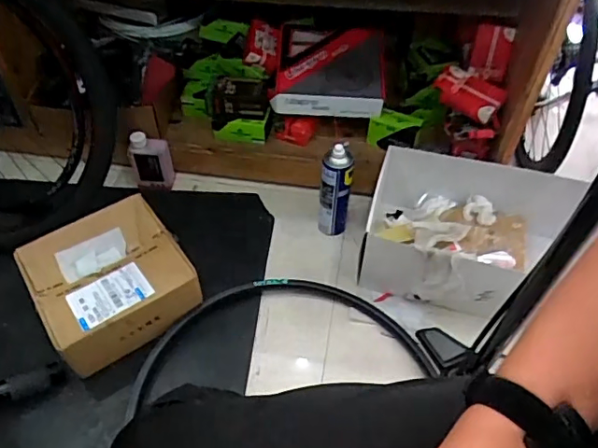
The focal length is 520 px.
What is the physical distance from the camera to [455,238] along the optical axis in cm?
115.4

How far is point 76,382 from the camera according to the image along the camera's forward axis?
37.05 inches

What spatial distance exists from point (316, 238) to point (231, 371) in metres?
0.367

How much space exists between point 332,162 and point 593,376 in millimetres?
792

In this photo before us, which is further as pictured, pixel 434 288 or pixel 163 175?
pixel 163 175

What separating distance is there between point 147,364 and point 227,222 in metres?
0.397

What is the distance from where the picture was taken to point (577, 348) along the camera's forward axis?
30.8cm

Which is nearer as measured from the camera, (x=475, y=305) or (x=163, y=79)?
(x=475, y=305)

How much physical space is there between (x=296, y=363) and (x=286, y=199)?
0.456 meters

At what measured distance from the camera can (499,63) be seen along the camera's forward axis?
1.196 m

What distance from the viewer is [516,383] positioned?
30.8 cm

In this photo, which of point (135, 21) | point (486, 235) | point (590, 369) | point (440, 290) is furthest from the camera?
point (135, 21)

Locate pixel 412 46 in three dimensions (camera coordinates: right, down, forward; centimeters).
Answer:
(27.5, -43.2, 128.3)

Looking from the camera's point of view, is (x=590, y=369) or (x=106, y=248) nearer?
(x=590, y=369)

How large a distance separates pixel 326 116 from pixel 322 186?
19.5cm

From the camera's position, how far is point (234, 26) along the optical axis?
129.4cm

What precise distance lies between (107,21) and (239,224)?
0.639 m

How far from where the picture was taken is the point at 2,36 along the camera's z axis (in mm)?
1064

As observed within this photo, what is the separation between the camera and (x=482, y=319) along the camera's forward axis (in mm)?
1053

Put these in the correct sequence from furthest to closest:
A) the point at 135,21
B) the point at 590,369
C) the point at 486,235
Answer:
the point at 135,21 > the point at 486,235 > the point at 590,369

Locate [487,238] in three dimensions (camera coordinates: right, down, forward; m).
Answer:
(0.409, 0.032, 1.159)

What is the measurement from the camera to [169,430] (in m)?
0.435

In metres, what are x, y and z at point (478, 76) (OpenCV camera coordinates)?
(0.396, -0.327, 1.175)
